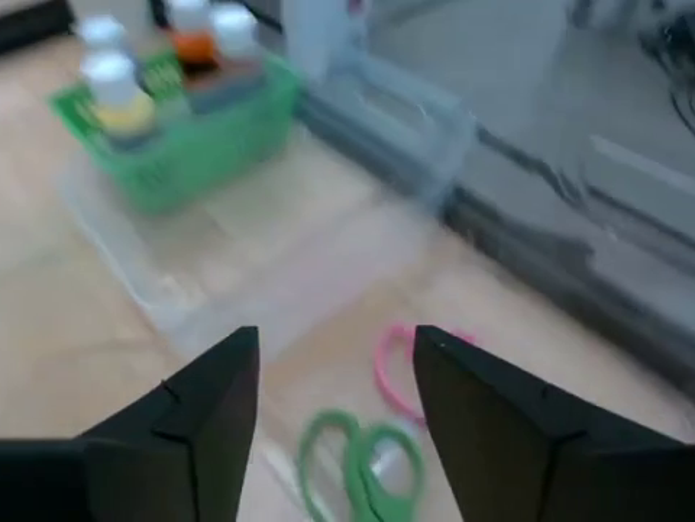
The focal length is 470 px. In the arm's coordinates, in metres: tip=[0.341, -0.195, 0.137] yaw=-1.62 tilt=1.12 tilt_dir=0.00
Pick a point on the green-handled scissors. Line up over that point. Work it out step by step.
Green-handled scissors: at (385, 500)
Where the gripper would land: (343, 507)
Error right in the image ≈ 0.018 m
Error up in the image ≈ 0.001 m
Image right, in the arm's axes = (cos(yaw), sin(yaw)) = (cos(-1.62), sin(-1.62)) = (-0.049, -0.999)
Image up, in the arm's axes = (-sin(yaw), cos(yaw)) = (0.999, -0.049)
Move = error right × image right + error up × image up = 0.018 × (-0.049, -0.999) + 0.001 × (0.999, -0.049) = (0.000, -0.018) m
Goal = tip + move = (0.341, -0.195) + (0.000, -0.018) = (0.341, -0.213) m
Distance to move = √(0.000² + (-0.018)²) = 0.018 m
Lined up before moving (within 0.02 m)? 0.018 < 0.02, so yes
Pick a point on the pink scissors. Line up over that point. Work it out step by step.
Pink scissors: at (401, 332)
Where the gripper would land: (343, 507)
Error right in the image ≈ 0.038 m
Error up in the image ≈ 0.085 m
Image right, in the arm's axes = (cos(yaw), sin(yaw)) = (cos(-1.62), sin(-1.62)) = (-0.049, -0.999)
Image up, in the arm's axes = (-sin(yaw), cos(yaw)) = (0.999, -0.049)
Move = error right × image right + error up × image up = 0.038 × (-0.049, -0.999) + 0.085 × (0.999, -0.049) = (0.083, -0.042) m
Goal = tip + move = (0.341, -0.195) + (0.083, -0.042) = (0.424, -0.237) m
Distance to move = √(0.083² + (-0.042)²) = 0.093 m
Lined up before moving (within 0.02 m)? 0.093 ≥ 0.02, so no
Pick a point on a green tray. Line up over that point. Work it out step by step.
Green tray: at (206, 147)
Where the gripper would land: (343, 507)
Error right in the image ≈ -0.074 m
Error up in the image ≈ 0.203 m
Image right, in the arm's axes = (cos(yaw), sin(yaw)) = (cos(-1.62), sin(-1.62)) = (-0.049, -0.999)
Image up, in the arm's axes = (-sin(yaw), cos(yaw)) = (0.999, -0.049)
Move = error right × image right + error up × image up = -0.074 × (-0.049, -0.999) + 0.203 × (0.999, -0.049) = (0.206, 0.064) m
Goal = tip + move = (0.341, -0.195) + (0.206, 0.064) = (0.547, -0.131) m
Distance to move = √(0.206² + 0.064²) = 0.216 m
Lined up before moving (within 0.02 m)? 0.216 ≥ 0.02, so no
